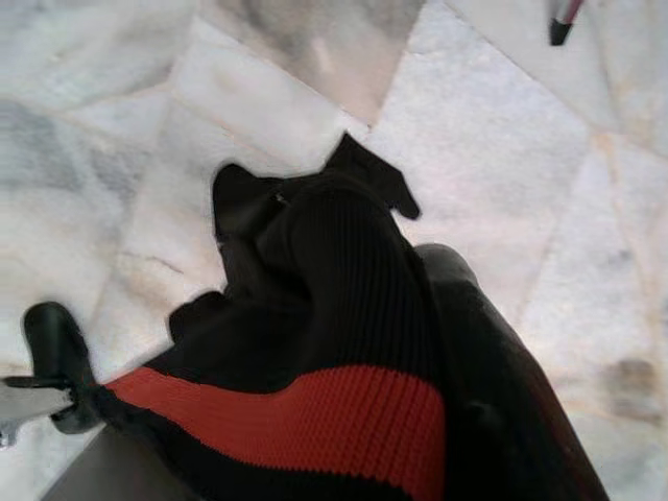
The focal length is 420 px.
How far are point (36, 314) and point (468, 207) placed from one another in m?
0.643

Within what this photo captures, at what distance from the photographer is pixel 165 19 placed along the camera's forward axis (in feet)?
1.990

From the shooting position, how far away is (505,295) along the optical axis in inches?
25.99

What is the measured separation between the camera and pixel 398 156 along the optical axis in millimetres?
634

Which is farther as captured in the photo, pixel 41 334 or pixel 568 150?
pixel 568 150

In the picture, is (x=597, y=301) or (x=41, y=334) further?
(x=597, y=301)

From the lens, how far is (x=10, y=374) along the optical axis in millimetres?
609

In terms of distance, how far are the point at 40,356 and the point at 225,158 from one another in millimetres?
362

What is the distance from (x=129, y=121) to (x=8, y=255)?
0.256 metres

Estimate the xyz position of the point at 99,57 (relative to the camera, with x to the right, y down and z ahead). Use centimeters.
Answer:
(-33.8, -27.3, 60.3)

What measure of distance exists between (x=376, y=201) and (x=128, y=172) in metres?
0.613

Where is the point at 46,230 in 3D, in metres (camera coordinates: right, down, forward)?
(-0.414, -0.026, 0.604)

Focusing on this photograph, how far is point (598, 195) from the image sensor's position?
66.4cm

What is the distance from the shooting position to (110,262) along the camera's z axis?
0.611 meters

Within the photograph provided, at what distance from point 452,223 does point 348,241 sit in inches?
23.55

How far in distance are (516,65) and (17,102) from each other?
733 mm

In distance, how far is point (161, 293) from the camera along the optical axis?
24.27 inches

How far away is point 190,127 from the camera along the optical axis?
612 mm

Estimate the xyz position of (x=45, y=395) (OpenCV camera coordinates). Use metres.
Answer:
(-0.342, 0.173, 0.498)

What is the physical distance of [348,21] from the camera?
62.3cm
